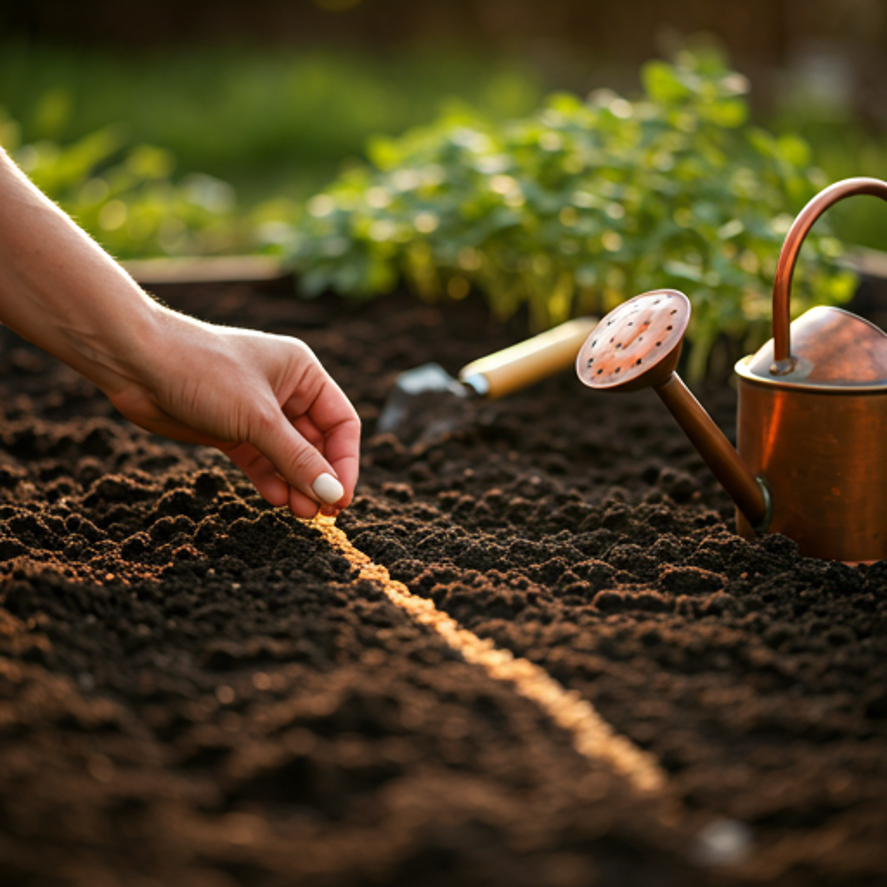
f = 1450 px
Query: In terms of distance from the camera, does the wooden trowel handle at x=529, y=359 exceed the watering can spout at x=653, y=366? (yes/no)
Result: yes
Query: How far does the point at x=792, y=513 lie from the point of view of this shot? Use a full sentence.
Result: In camera coordinates, the point at x=792, y=513 has a depth of 87.4 cm.
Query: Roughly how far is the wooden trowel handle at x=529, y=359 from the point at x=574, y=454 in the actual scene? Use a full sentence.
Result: Going straight from the wooden trowel handle at x=529, y=359 to the point at x=574, y=454 covers 9.5 cm.
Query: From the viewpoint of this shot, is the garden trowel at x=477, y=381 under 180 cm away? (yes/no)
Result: yes
